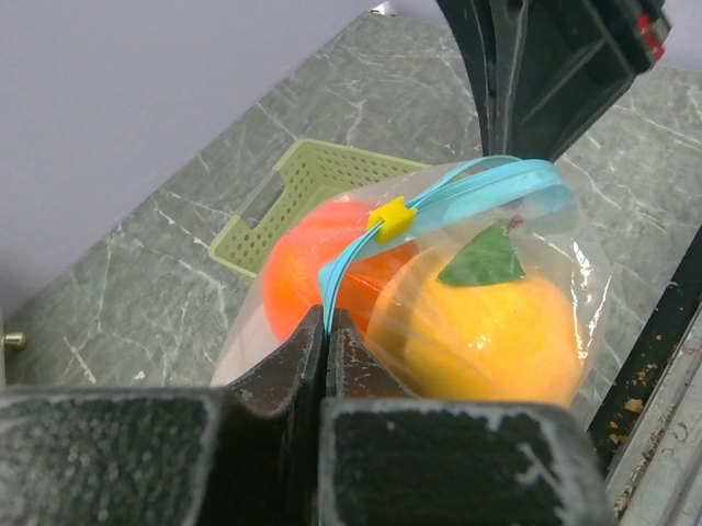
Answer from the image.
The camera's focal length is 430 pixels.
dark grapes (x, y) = Dark grapes not visible.
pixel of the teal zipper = <472, 189>
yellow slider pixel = <392, 217>
